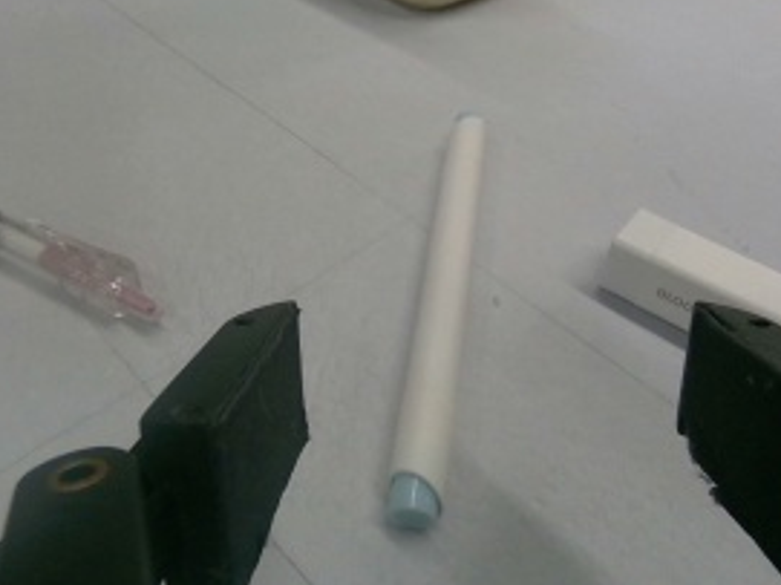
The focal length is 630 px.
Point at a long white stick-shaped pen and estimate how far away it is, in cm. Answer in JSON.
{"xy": [439, 327], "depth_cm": 16.7}
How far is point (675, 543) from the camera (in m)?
0.137
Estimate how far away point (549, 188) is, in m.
0.213
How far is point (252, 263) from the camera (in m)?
0.183
